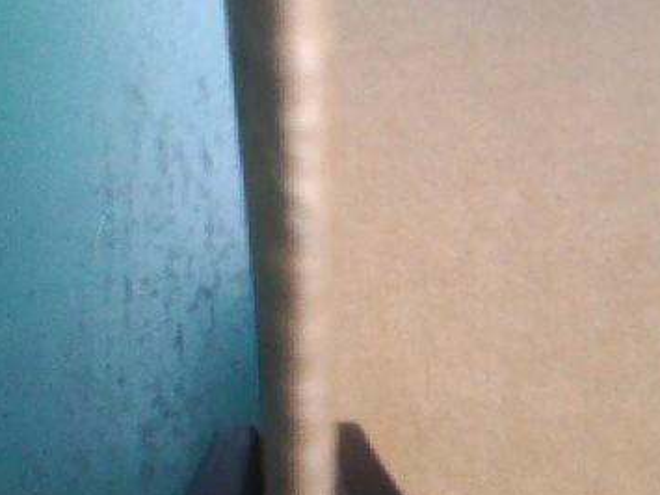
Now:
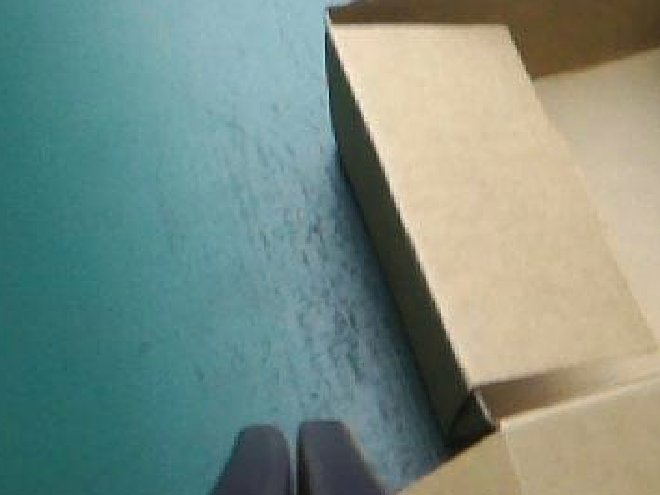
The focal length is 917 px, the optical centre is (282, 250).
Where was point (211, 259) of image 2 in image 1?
[37, 299]
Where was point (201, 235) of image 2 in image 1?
[34, 255]
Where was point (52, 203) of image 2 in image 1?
out of view
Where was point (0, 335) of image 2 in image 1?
out of view
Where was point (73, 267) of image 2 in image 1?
out of view
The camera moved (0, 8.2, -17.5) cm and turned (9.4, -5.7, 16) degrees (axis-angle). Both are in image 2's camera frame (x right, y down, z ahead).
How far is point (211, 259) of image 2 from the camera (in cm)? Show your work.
In image 1: (37, 299)
Lens distortion: small
With the camera's turn undone = (37, 299) rotated by (-9.4, 5.7, -16) degrees = (170, 502)
Parallax in y = 502 - 259 = 243 px
Pixels from centre = 502 - 250 = 252 px
Depth = (focal length · move down - pixels from centre · move ahead) / parallax = (917 · 8.2 - 252 · (-17.5)) / 243 = (7519.4 - (-4410)) / 243 = 11929.4 / 243 = 49.1 cm
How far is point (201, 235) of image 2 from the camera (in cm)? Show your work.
In image 1: (34, 255)
Lens distortion: small
With the camera's turn undone = (34, 255) rotated by (-9.4, 5.7, -16) degrees = (157, 459)
Parallax in y = 459 - 235 = 224 px
Pixels from centre = 459 - 250 = 209 px
Depth = (focal length · move down - pixels from centre · move ahead) / parallax = (917 · 8.2 - 209 · (-17.5)) / 224 = (7519.4 - (-3657.5)) / 224 = 11176.9 / 224 = 49.9 cm
